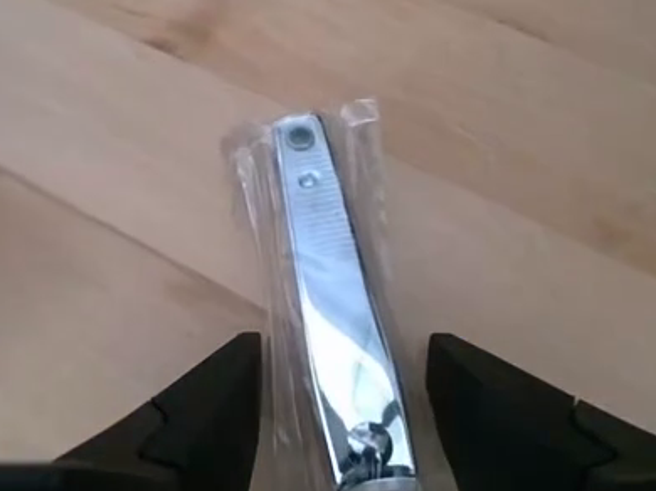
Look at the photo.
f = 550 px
**Question:** I want to know how far the silver nail clipper at (352, 369) is from the camera. Round it. Reply in plain English.
**Answer:** I'd say 11 cm.

